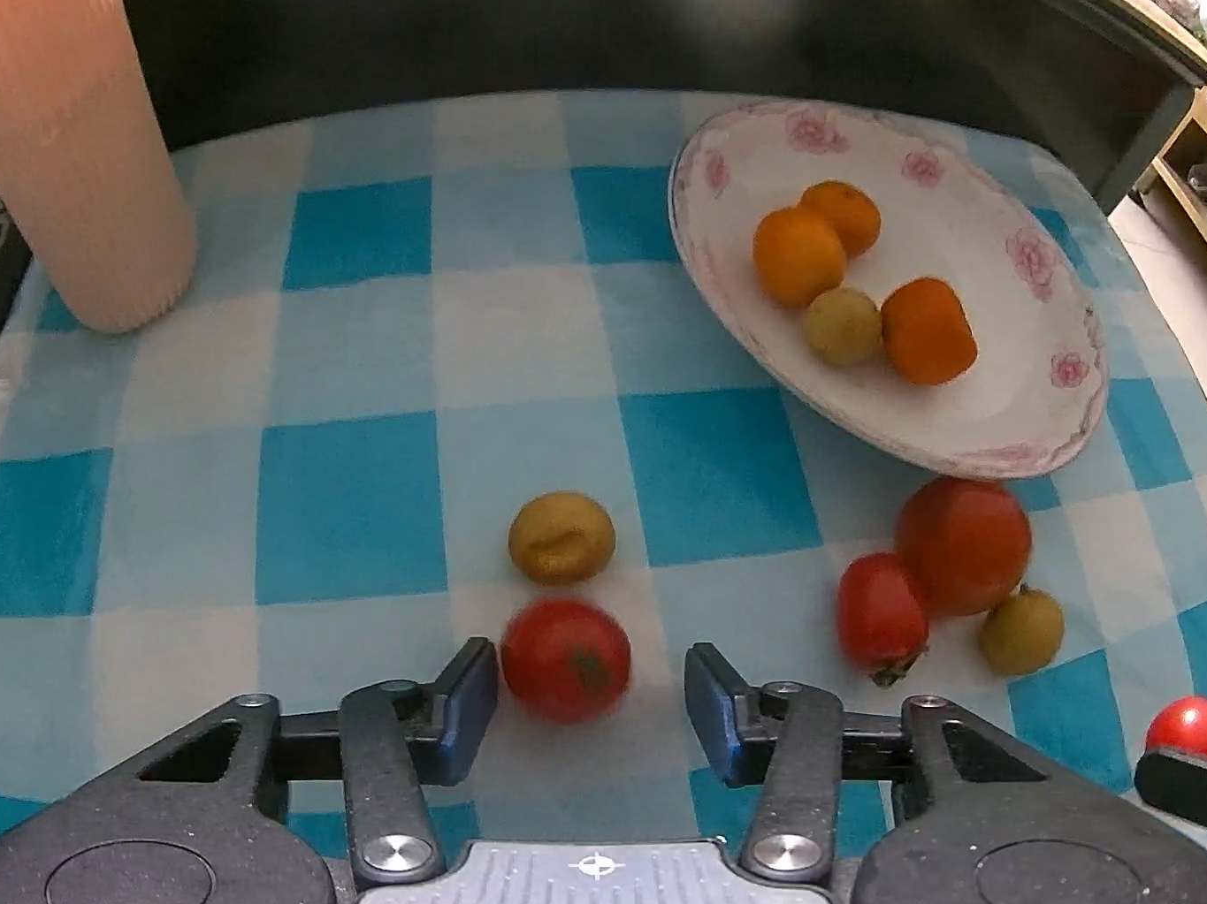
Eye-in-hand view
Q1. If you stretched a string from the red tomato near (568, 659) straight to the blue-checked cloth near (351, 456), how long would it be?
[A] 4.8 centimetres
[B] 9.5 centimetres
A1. B

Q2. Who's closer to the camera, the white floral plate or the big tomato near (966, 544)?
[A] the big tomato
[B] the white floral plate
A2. A

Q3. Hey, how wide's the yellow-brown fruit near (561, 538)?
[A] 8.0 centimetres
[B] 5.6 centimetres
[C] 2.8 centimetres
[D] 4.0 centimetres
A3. C

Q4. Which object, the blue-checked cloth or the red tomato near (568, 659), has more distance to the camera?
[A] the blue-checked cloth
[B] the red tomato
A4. A

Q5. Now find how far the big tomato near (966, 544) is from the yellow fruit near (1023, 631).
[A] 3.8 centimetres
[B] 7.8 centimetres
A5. A

